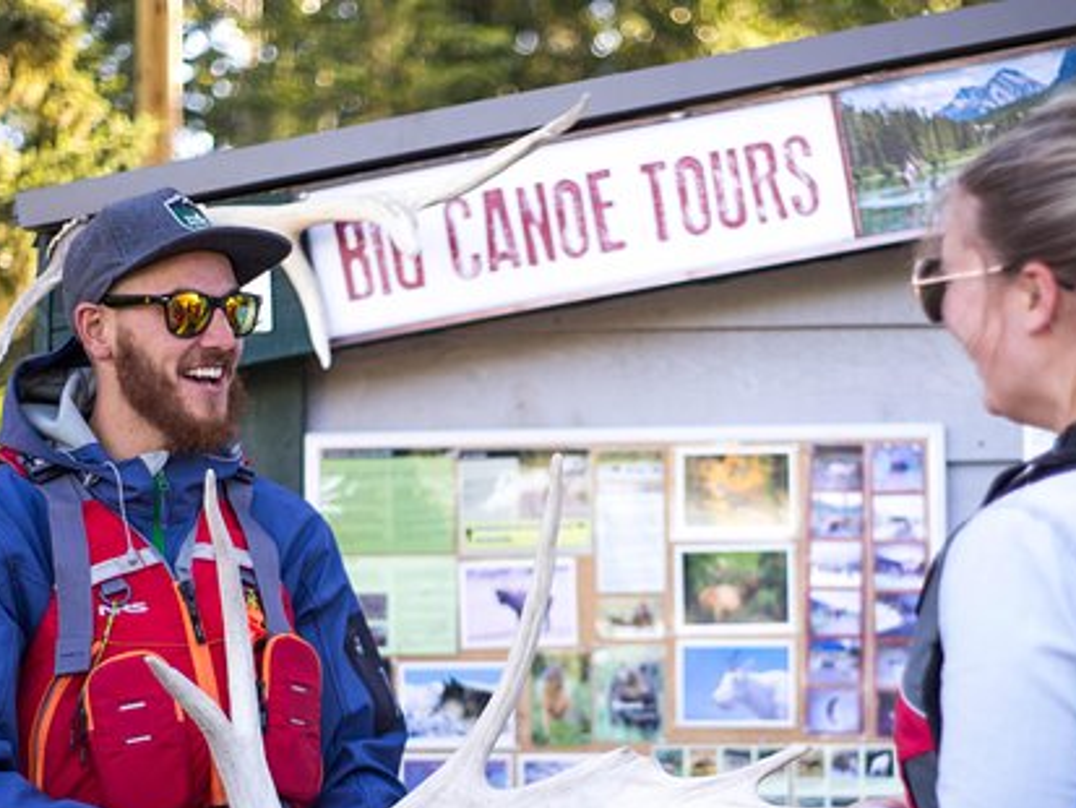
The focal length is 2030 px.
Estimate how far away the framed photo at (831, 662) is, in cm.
453.5
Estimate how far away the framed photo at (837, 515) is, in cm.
453.1
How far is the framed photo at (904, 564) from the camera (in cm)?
453.5
